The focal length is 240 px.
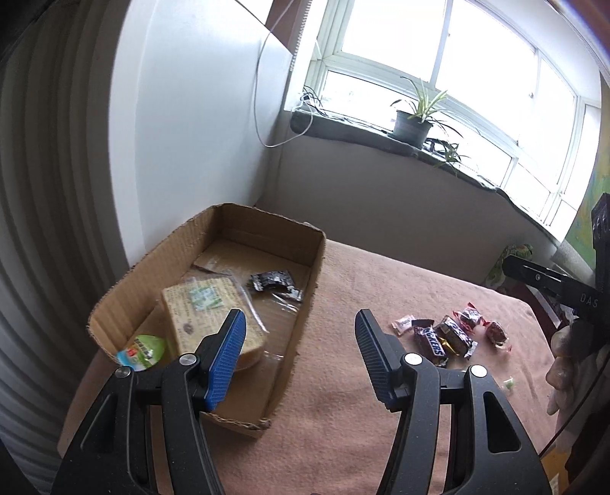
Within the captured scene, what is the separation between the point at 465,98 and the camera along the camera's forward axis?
1.041 m

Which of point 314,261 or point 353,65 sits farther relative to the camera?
point 353,65

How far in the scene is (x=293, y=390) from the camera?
0.195 meters

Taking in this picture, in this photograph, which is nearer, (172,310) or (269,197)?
(172,310)

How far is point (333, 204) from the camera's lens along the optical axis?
0.821 metres

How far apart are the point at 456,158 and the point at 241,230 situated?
0.666 metres

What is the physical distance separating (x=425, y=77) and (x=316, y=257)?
1.553 meters

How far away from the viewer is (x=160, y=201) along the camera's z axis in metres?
0.255

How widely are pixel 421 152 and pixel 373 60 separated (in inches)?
36.09

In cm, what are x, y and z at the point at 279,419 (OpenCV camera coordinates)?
(-1.9, 14.6, 16.8)

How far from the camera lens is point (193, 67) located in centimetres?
20.0

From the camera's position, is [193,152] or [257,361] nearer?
[257,361]

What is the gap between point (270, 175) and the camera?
80.1 cm

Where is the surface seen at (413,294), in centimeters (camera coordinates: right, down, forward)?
(18.6, 6.9, 35.3)

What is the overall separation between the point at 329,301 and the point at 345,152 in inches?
22.93

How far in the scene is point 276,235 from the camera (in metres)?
0.338

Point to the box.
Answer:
(305, 274)

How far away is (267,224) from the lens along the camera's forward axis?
0.332 m
